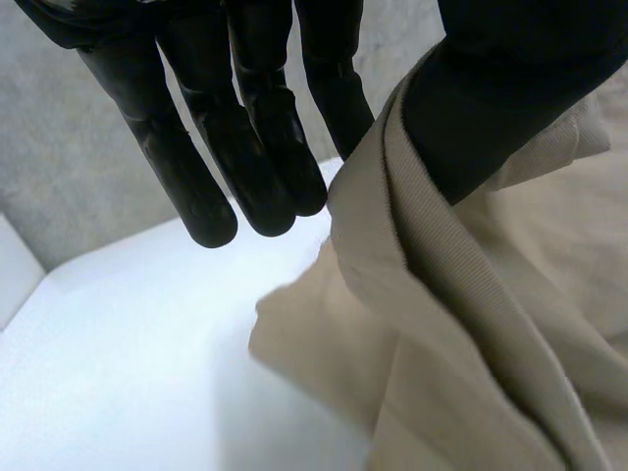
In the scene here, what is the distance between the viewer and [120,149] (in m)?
0.645

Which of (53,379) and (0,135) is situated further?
(0,135)

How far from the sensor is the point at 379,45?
696 millimetres

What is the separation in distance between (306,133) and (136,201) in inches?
13.07

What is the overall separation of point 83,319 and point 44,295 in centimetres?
13.5

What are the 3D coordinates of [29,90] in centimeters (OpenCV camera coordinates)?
(-43.1, -22.4, 57.7)

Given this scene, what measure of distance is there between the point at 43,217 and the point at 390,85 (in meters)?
0.661

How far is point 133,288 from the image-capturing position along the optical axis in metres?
0.520

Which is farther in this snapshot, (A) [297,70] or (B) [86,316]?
(A) [297,70]

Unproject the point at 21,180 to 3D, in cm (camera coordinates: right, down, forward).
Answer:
(-47.6, -9.5, 61.8)

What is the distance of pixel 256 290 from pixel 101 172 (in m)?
0.391

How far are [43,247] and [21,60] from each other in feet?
0.986

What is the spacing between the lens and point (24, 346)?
457 millimetres

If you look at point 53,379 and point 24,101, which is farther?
point 24,101

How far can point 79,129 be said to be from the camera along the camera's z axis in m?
0.616

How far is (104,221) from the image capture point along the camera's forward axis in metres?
0.682

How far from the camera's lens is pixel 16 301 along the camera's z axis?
21.74 inches

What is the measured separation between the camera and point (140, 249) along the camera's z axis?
2.047 feet

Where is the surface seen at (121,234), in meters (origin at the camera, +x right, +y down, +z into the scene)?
(-0.353, -0.009, 0.698)

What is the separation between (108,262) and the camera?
0.611m

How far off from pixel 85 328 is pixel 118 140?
1.071 ft
